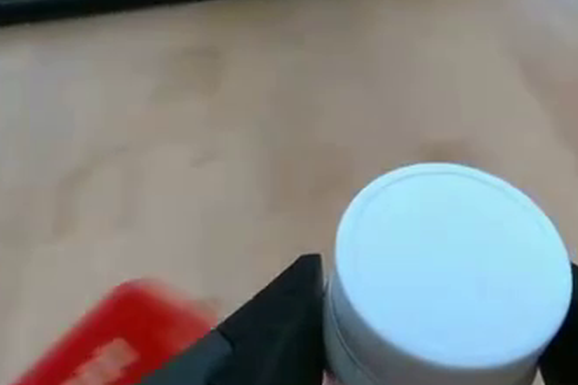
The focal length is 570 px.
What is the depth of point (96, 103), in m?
0.356
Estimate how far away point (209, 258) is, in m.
0.268
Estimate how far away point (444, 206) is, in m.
0.093
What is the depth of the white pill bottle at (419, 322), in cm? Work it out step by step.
Physical size ≈ 3.5 cm
Edges: (323, 317), (556, 331)
Apparent size = √((556 - 323)² + (331 - 317)²) = 233 px
Distance from the camera = focal length · physical size / apparent size = 570 · 3.5 / 233 = 8.6 cm
